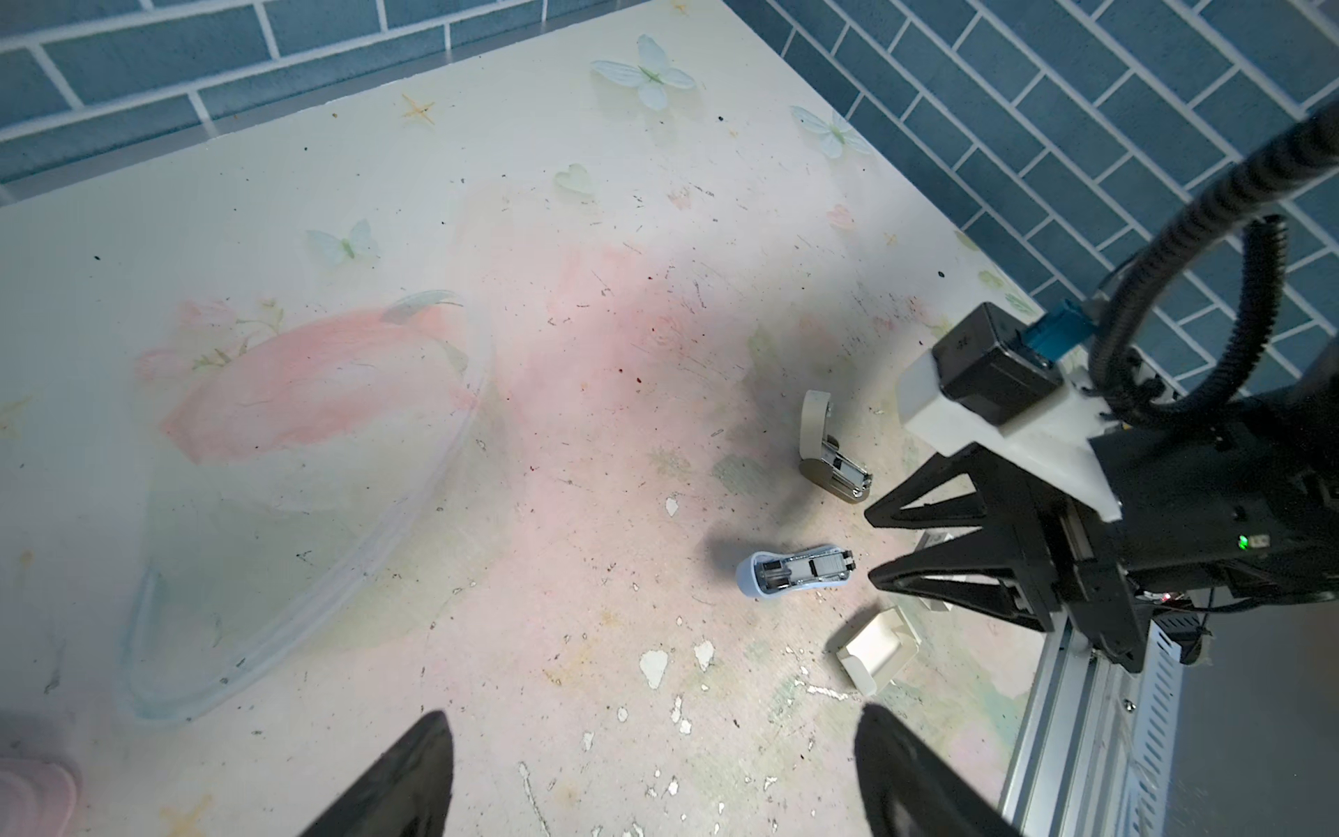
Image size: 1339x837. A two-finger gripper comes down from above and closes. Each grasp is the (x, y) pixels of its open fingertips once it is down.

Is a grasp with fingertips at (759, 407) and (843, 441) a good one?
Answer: Yes

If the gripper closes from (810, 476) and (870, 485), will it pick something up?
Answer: No

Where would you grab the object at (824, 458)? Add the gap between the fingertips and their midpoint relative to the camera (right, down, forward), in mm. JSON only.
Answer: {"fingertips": [[802, 494], [841, 429]], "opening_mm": 74, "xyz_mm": [137, 4, 377]}

